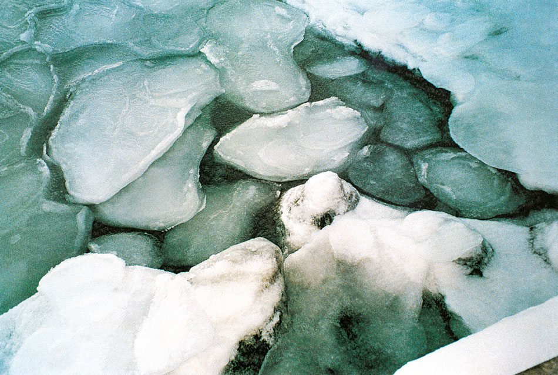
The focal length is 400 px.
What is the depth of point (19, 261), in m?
1.507
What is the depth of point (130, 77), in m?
2.137
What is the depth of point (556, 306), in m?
1.035
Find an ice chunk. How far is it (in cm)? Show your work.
Pixel: (127, 122)
Edge pixels: (64, 171), (205, 61)
Size in the image = sqrt((205 - 64)^2 + (171 - 61)^2) = 179 px
True size: about 85.0 cm
Depth = focal length * true size / size in the image = 400 * 85.0 / 179 = 189.9 cm
